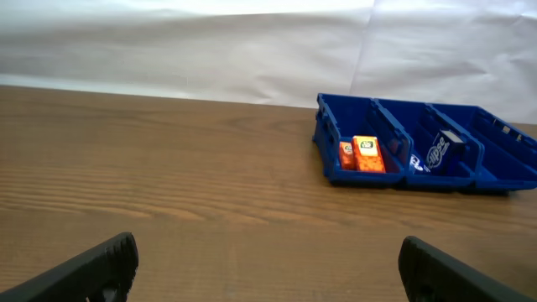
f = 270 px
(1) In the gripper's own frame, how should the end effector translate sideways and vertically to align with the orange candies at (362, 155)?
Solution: Move 12.4 centimeters right and 10.3 centimeters down.
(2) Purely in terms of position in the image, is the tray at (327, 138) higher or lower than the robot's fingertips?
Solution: In the image, the tray at (327, 138) appears higher than the robot's fingertips.
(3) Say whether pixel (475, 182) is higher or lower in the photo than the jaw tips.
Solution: Pixel (475, 182) is higher in the photo.
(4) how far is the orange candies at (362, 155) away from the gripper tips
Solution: approx 32.4 centimeters
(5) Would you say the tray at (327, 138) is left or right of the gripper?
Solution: Right, that's it.
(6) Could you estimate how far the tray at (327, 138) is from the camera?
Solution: Depth: 40.0 centimeters.
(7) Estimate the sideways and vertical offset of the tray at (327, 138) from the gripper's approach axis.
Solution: It's 7.6 centimeters right and 8.8 centimeters down in the gripper's frame.
